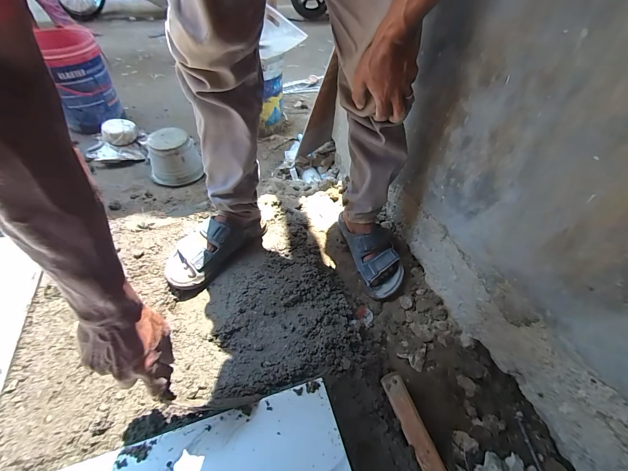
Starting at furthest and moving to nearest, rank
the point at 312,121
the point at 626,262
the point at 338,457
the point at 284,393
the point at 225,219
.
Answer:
1. the point at 312,121
2. the point at 225,219
3. the point at 284,393
4. the point at 338,457
5. the point at 626,262

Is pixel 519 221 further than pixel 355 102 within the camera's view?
No

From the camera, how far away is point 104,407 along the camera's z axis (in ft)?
1.486

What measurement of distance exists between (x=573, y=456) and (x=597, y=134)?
1.556ft

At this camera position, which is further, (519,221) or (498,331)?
(498,331)

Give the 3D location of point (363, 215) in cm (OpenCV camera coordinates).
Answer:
(12.0, -4.9, 68.5)

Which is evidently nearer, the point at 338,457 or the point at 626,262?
the point at 626,262

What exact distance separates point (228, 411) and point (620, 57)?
676mm

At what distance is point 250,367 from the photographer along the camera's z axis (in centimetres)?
50.7

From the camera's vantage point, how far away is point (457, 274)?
1.961 ft

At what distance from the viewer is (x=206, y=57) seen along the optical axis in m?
0.407

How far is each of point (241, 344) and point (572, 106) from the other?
0.614m

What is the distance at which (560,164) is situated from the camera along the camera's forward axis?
14.46 inches

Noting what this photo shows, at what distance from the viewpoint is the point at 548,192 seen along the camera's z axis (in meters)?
0.389

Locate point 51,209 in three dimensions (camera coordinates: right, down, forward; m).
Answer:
(-0.207, -0.021, 0.220)

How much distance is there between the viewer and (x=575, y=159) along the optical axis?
1.154ft

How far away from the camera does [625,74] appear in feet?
0.972

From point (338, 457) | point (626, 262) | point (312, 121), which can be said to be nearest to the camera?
point (626, 262)

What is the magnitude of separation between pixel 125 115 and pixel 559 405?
2.012 m

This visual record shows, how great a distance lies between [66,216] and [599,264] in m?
0.576

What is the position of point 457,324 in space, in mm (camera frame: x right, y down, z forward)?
(316, 197, 616)

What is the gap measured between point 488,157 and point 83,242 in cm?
56.2

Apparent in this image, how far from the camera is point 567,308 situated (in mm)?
396
